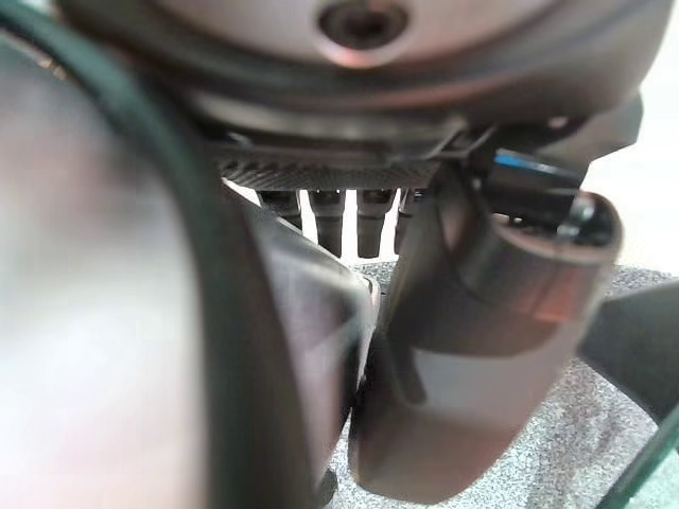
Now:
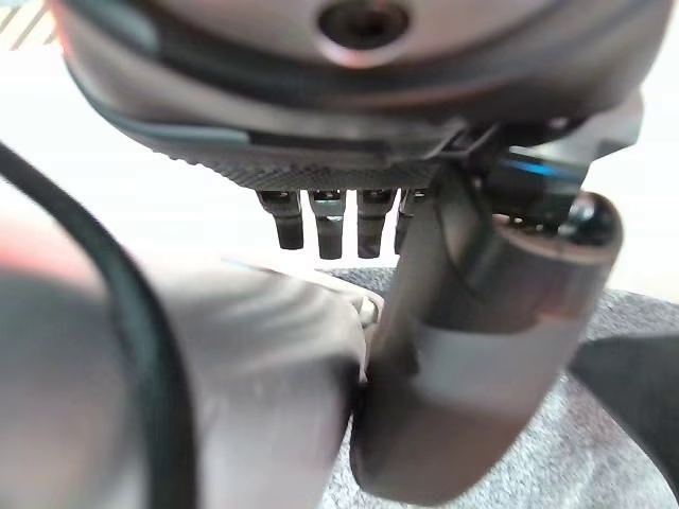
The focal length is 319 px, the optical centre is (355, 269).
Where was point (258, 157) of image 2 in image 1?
on the gripper
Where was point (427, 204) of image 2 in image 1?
on the gripper
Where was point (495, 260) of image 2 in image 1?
on the gripper
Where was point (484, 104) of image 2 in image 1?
on the gripper
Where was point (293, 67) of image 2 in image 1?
on the gripper
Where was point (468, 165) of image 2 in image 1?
on the gripper
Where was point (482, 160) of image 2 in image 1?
on the gripper
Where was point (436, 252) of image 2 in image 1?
on the gripper
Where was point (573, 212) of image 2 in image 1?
on the gripper
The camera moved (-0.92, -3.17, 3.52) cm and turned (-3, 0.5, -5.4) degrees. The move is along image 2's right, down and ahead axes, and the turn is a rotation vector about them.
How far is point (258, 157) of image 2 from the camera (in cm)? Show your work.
Same point in image 1: it moves with the camera, so can't triangulate
Depth by eye ~ 6.7 cm
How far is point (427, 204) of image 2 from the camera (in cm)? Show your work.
Same point in image 1: it moves with the camera, so can't triangulate
Depth by eye ~ 7.1 cm
